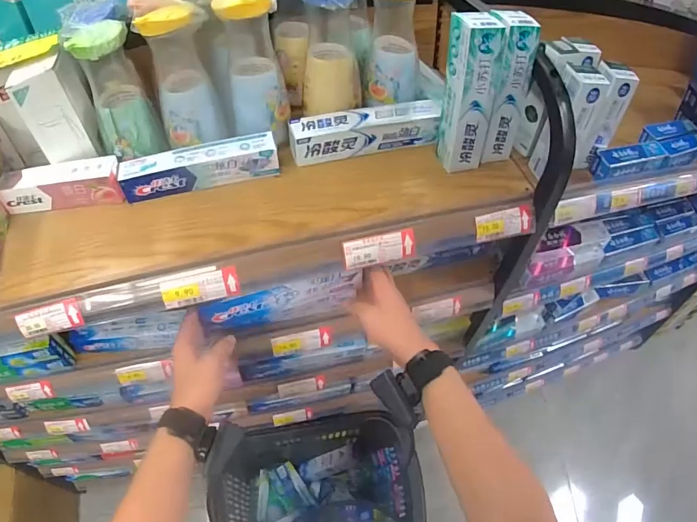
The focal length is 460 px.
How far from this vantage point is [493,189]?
0.63 meters

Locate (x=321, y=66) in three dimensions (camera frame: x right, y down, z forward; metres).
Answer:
(-0.024, -0.267, 0.592)

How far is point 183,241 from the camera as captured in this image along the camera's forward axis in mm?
548

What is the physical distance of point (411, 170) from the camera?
0.64 m

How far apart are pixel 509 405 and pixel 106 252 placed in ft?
4.86

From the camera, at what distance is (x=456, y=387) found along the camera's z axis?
496mm

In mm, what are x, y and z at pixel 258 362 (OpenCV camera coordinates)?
(-156, 178, 781)

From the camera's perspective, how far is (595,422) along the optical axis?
1.47 metres

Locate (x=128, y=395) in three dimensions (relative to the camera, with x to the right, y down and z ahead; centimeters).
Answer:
(-41.5, 26.2, 78.0)

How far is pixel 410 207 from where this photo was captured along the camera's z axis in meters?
0.59

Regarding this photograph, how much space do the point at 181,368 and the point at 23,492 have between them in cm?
110.5

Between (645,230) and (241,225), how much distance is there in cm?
93.4

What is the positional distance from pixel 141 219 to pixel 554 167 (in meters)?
0.56

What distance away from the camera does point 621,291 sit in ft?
3.79

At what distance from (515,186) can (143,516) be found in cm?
62.2

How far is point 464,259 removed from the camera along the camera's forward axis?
0.80m

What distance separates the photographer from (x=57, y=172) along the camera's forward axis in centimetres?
53.6

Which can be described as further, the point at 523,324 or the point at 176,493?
the point at 523,324

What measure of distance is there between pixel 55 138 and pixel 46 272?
0.615 feet
